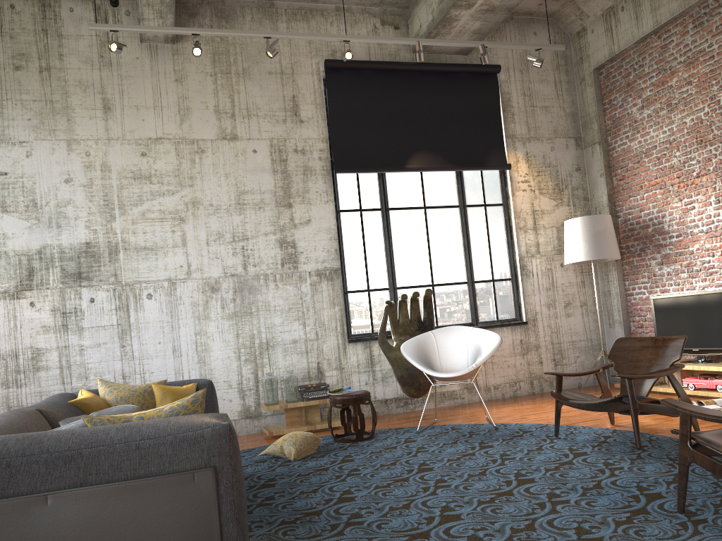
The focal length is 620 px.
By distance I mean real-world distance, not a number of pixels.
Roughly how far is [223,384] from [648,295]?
548 cm

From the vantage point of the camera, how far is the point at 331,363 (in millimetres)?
7630

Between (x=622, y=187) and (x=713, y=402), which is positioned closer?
(x=713, y=402)

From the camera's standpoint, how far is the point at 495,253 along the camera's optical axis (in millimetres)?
8518

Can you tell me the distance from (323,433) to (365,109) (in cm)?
409

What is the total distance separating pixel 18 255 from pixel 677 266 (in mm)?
7596

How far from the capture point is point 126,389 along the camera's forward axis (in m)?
4.53

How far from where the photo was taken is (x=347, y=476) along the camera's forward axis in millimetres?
4735

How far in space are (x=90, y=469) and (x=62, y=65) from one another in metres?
6.24

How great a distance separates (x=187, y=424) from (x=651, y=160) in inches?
288

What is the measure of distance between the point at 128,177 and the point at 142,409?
3.59m

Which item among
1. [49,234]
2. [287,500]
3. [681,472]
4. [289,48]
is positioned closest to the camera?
[681,472]

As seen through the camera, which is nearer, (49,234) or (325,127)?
(49,234)

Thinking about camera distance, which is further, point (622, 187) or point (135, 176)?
point (622, 187)

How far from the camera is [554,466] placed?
4.43 metres

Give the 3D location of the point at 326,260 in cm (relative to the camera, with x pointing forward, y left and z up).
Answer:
(772, 42, 38)

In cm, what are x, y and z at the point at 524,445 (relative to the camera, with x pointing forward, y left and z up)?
(522, -136, -130)

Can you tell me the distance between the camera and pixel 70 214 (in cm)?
692

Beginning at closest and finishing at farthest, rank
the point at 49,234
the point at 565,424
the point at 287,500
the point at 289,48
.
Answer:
the point at 287,500, the point at 565,424, the point at 49,234, the point at 289,48

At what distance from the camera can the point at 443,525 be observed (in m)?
3.40

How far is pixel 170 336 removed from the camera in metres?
7.12

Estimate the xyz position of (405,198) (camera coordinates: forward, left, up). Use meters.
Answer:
(8.20, -0.58, 1.21)

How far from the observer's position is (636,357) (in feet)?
18.1
